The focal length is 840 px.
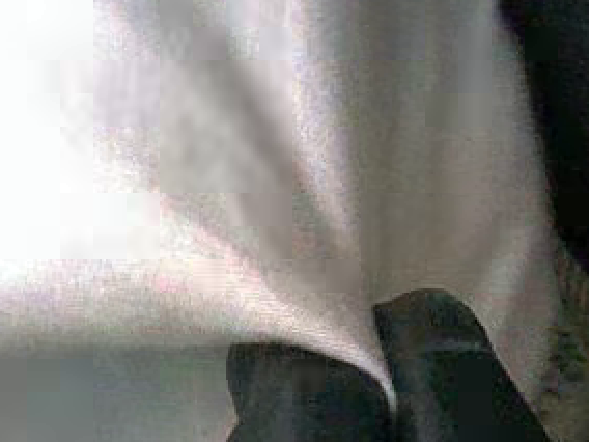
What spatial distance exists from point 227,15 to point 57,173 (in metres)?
0.034

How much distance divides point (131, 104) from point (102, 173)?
0.010 m

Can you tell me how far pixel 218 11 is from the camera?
107 mm

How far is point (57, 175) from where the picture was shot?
0.085 m

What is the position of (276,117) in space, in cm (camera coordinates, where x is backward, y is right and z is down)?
(-9.9, -0.2, -1.2)

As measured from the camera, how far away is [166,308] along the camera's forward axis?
0.079 m

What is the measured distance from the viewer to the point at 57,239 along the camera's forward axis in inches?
3.19

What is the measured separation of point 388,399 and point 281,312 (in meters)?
0.012

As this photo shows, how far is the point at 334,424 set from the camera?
0.223ft

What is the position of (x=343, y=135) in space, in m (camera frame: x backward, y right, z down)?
(-0.103, 0.006, -0.010)

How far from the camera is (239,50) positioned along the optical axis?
0.104m

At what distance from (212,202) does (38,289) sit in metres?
0.019

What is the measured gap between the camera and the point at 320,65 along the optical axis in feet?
0.353

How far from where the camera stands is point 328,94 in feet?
0.346

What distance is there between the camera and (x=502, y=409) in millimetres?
68

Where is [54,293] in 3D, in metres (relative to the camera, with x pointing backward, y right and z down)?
(-0.080, -0.023, 0.007)
